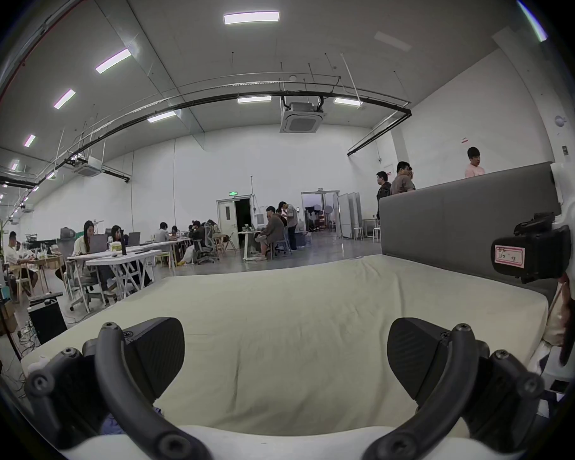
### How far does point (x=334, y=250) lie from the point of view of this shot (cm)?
494.8 cm.

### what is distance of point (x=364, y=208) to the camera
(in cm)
787.9 cm.

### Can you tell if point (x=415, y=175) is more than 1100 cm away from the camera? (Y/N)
N.

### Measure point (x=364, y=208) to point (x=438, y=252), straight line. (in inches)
299.5 in.

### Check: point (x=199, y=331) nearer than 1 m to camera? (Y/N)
Y.

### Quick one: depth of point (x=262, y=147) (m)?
7.165 m.

